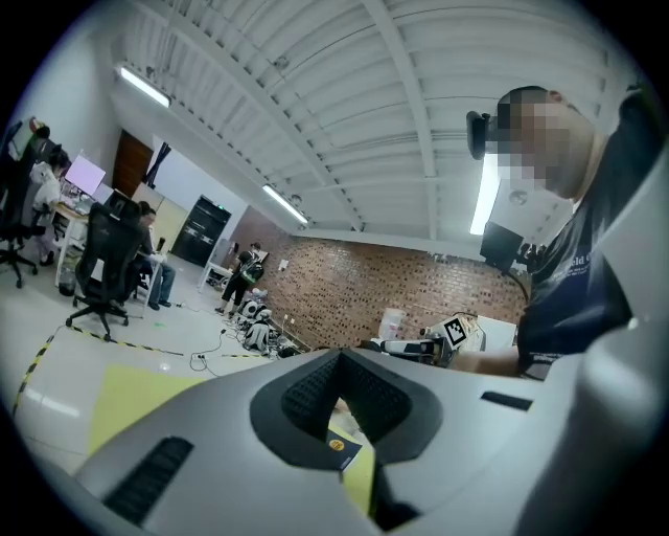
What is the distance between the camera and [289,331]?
3306mm

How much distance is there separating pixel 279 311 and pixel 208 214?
6.76 meters

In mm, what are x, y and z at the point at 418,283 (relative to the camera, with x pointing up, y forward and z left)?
(-205, 2403, -1291)

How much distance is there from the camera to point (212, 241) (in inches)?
265.35

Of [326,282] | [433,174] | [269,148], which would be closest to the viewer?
[433,174]

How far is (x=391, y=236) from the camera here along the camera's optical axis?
295.3 centimetres

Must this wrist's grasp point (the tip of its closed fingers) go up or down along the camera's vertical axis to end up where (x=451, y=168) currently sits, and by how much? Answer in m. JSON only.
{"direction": "up", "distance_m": 1.238}

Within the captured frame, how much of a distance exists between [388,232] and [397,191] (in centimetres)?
101.5

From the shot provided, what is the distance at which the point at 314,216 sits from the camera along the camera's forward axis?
392.9cm

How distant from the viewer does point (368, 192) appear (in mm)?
2433

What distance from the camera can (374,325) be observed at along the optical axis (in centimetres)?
250.8

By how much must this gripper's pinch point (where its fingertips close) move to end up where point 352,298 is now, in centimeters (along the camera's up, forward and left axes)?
(-47.0, 277.3, -25.2)

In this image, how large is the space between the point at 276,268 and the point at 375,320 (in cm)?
310.9

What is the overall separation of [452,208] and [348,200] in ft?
5.79

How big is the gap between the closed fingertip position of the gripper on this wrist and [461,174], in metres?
2.27

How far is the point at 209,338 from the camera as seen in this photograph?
5.379 ft

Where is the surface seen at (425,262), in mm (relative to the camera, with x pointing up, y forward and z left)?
(138, 2463, -1461)

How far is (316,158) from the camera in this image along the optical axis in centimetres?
201.6

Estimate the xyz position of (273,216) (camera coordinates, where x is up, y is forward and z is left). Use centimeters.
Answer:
(141.9, 385.3, 170.4)

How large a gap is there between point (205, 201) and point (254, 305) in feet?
21.99

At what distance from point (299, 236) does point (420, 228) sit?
10.215ft

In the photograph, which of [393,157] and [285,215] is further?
[285,215]

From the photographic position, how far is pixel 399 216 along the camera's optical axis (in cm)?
268.9

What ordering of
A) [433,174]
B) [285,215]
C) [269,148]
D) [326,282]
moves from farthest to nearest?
1. [285,215]
2. [326,282]
3. [269,148]
4. [433,174]

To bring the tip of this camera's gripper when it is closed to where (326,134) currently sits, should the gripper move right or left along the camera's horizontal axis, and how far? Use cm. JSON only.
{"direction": "left", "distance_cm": 15.8}

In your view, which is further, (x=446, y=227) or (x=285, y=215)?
(x=285, y=215)
